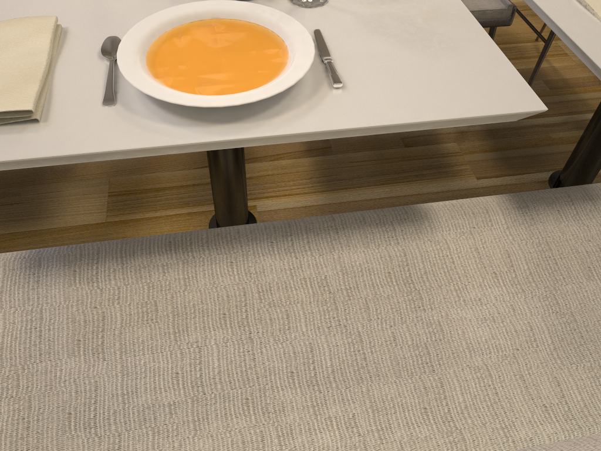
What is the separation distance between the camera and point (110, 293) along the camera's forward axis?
87 cm

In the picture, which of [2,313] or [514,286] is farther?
[514,286]

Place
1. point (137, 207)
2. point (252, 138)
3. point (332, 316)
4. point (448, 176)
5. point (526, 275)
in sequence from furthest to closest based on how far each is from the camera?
point (448, 176) → point (137, 207) → point (526, 275) → point (332, 316) → point (252, 138)

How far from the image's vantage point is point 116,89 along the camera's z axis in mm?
823

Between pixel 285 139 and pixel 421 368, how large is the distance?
0.43m

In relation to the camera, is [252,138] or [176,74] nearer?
[252,138]

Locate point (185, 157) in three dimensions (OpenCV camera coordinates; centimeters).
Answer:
(-40, -16, 183)

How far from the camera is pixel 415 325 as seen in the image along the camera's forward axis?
88 cm

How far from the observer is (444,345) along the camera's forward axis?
2.86 feet

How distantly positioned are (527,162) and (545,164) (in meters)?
0.06

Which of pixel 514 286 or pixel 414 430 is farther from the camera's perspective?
pixel 514 286

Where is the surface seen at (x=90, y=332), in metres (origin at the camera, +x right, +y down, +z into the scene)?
(-0.34, 0.21, 0.84)

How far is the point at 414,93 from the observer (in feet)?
2.76

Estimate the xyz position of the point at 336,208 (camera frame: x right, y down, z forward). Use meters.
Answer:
(0.12, 0.01, 1.69)

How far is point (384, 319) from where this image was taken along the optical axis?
88cm

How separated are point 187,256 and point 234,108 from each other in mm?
282

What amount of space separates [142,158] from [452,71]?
1.24m

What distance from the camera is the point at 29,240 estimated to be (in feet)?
5.13

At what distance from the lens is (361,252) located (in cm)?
94

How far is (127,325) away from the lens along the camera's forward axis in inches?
33.4

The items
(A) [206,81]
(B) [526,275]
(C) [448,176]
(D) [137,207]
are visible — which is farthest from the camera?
(C) [448,176]

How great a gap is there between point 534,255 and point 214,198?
86 cm

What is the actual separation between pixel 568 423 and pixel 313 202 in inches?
40.4
